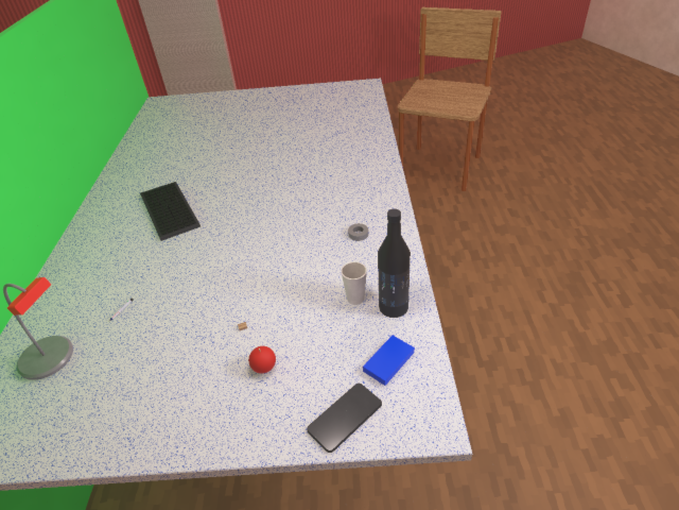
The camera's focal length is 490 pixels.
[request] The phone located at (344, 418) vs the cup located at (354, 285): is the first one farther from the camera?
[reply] No
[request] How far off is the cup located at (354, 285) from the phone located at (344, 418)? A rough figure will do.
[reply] Roughly 0.3 metres
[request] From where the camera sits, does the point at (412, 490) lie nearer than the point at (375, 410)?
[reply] No
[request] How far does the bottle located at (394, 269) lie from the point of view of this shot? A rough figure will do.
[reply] Roughly 1.1 metres
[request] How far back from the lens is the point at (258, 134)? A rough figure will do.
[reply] Roughly 2.0 metres
